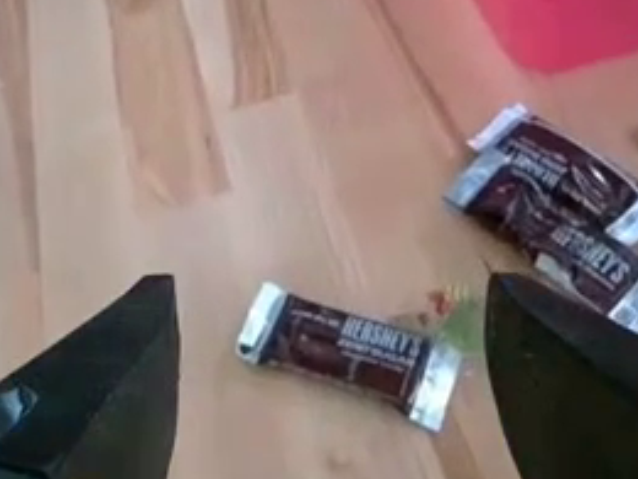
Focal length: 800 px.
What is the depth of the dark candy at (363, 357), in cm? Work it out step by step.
Real span ≈ 8.0 cm
Endpoints: (246, 312), (452, 392)
Span in pixels = √((452 − 246)² + (392 − 312)²) = 221 px
Distance = focal length × real span / span in pixels = 800 × 8.0 / 221 = 29.0 cm
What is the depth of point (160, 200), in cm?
35.3
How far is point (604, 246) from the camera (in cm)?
29.1
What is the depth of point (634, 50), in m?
0.362
